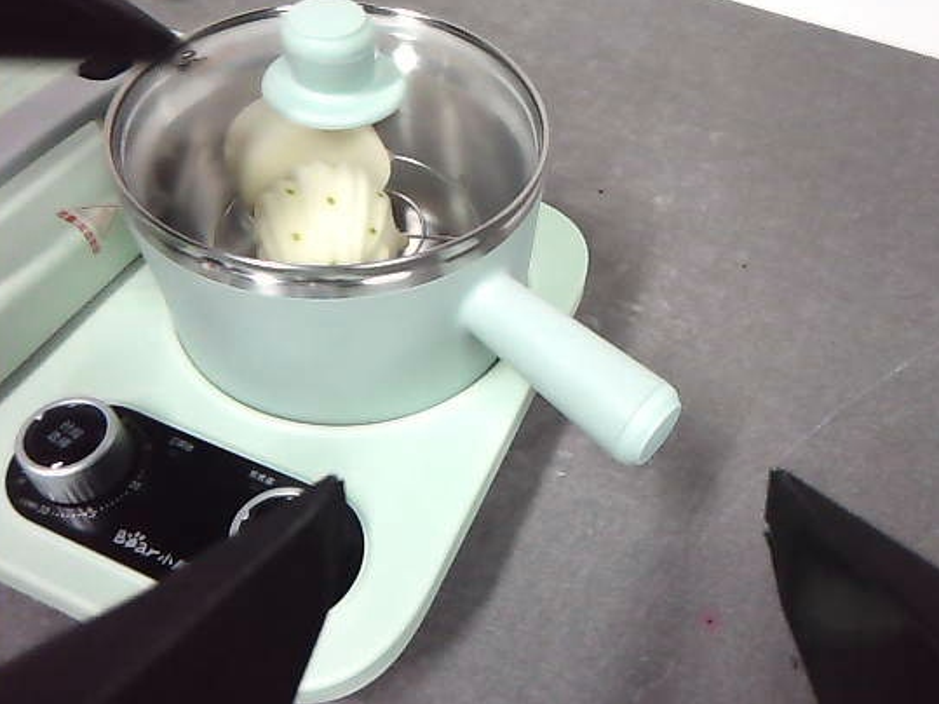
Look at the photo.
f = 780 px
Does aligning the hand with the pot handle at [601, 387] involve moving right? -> Yep
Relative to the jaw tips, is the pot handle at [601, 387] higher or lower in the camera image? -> Higher
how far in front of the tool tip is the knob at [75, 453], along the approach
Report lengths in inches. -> 5.1 in
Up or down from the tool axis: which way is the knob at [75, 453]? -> Down
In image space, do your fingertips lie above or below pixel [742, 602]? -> Above
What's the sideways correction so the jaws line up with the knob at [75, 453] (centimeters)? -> 16.4 cm left
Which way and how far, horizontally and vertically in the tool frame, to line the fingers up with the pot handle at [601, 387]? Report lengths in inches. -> 0.6 in right, 1.8 in down
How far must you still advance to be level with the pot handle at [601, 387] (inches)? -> 5.0 in
